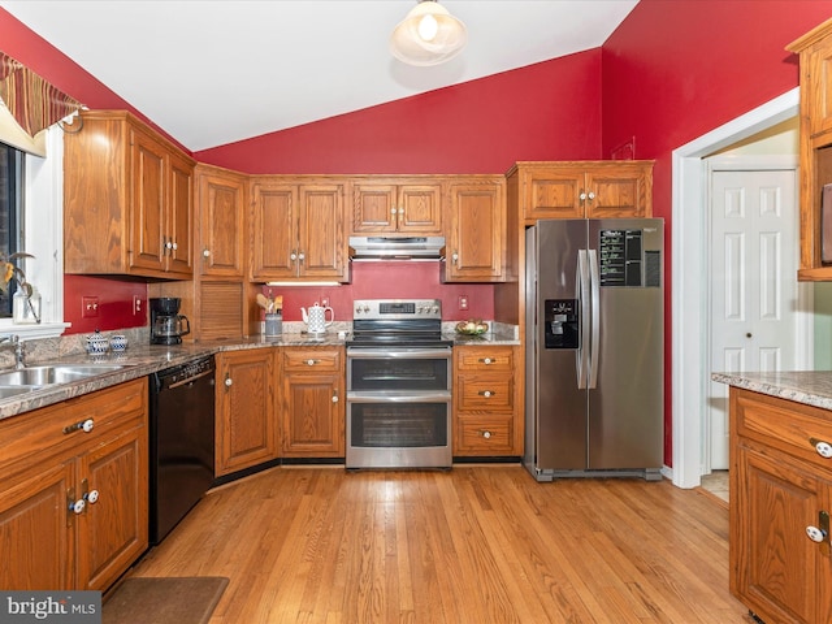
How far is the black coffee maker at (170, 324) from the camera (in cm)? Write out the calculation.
Edge pixels: (170, 297), (170, 345)
Physical span ≈ 32.3 cm
Span in the image = 345 - 297 = 48 px
Focal length ≈ 460 px
Distance = focal length * physical span / span in the image = 460 * 32.3 / 48 = 309.5 cm
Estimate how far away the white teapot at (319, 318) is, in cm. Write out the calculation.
Edge pixels: (301, 318), (334, 318)
Physical span ≈ 27.4 cm
Span in the image = 334 - 301 = 33 px
Distance = focal length * physical span / span in the image = 460 * 27.4 / 33 = 381.9 cm
